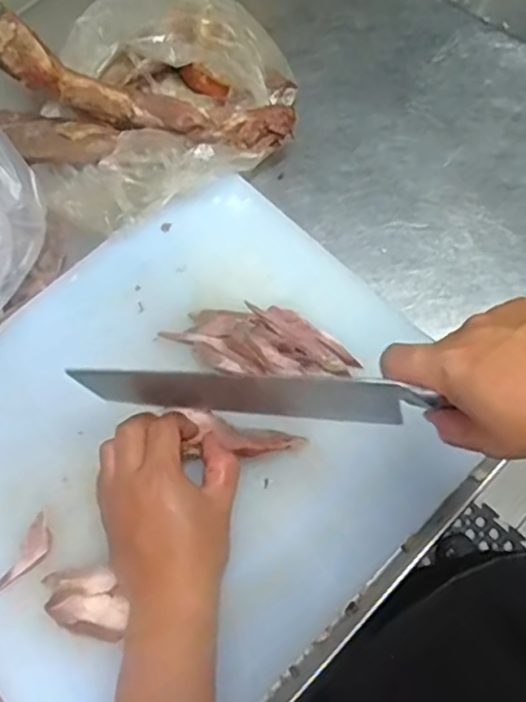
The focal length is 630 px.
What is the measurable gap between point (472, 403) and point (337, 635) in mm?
232

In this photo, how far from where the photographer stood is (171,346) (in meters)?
0.51

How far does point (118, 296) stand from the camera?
1.751 ft

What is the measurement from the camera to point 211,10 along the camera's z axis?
0.64 m

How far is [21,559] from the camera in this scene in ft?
1.47

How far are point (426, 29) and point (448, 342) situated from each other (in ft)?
1.53

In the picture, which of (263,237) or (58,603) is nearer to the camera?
(58,603)

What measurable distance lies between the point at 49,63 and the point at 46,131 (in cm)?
7.0

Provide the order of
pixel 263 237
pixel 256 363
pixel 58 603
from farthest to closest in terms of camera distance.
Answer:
pixel 263 237 → pixel 256 363 → pixel 58 603

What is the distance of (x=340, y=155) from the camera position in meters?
0.61

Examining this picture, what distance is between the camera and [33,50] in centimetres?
59.8

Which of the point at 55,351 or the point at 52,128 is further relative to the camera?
the point at 52,128

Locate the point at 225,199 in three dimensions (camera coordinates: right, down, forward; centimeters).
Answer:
(-3.3, -13.4, 55.6)

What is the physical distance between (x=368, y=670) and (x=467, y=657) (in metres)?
0.09

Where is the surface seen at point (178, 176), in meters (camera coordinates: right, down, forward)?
(-0.072, -0.149, 0.536)

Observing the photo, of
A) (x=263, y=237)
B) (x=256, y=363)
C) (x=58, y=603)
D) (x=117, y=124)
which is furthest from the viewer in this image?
(x=117, y=124)

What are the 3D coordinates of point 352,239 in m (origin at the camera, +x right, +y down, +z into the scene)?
(0.082, -0.102, 0.578)

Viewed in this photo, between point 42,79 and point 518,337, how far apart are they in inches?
20.20

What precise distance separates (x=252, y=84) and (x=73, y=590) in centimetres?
46.9

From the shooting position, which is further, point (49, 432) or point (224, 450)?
point (49, 432)

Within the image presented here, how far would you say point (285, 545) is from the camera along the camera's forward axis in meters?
0.46

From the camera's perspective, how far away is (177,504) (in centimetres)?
40.7

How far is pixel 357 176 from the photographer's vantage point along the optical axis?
0.60 meters
